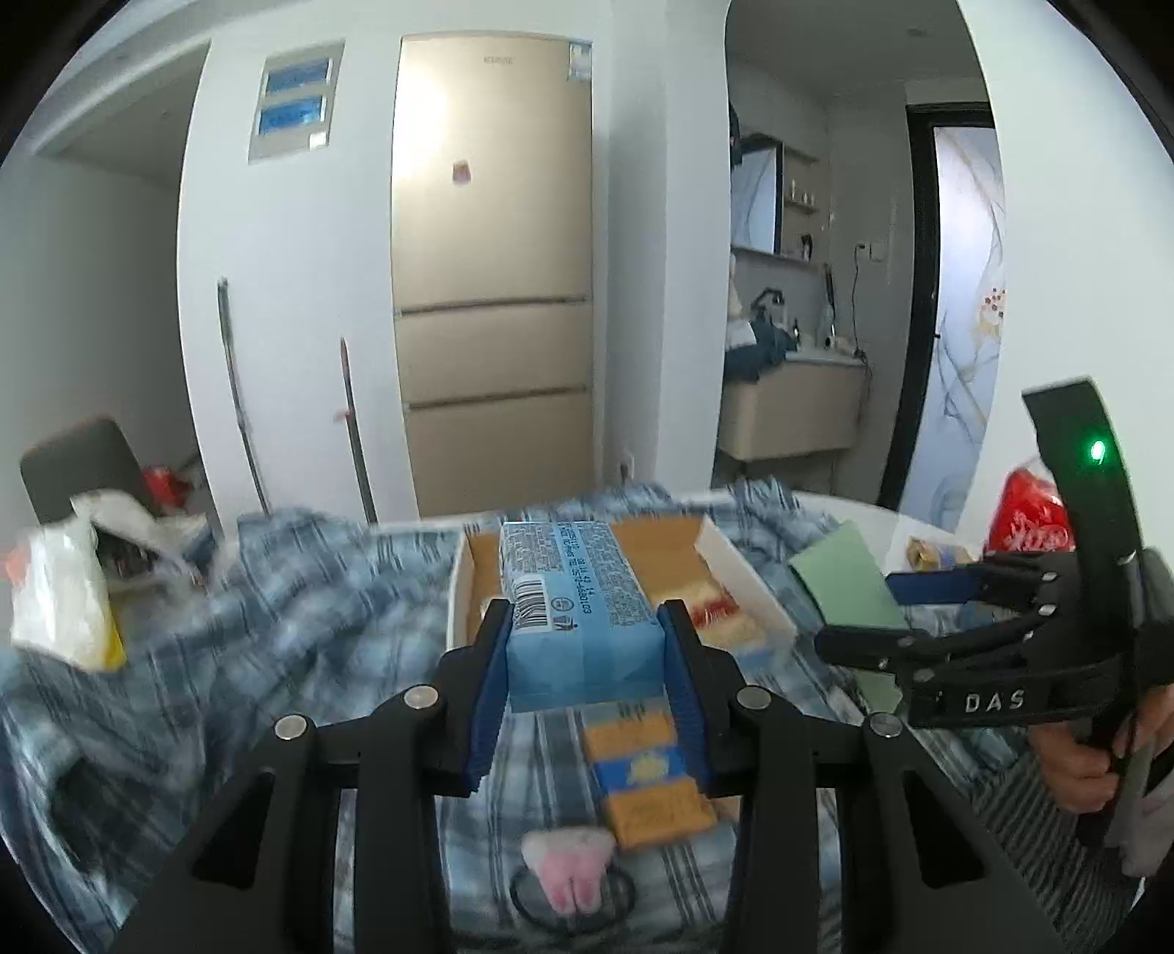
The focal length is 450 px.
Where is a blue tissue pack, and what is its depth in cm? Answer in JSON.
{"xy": [585, 637], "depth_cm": 10.6}
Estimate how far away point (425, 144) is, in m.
0.805
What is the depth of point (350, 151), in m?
1.069
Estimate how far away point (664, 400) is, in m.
1.419
